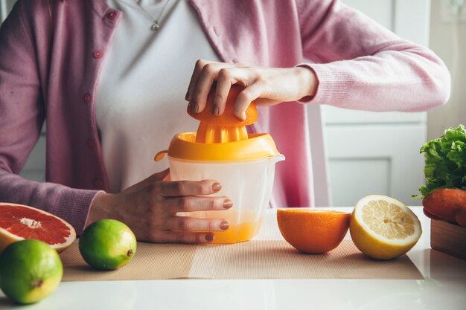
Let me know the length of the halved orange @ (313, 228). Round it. 7cm
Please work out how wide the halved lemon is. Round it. 7cm
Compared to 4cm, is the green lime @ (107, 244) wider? yes
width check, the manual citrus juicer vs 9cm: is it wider yes
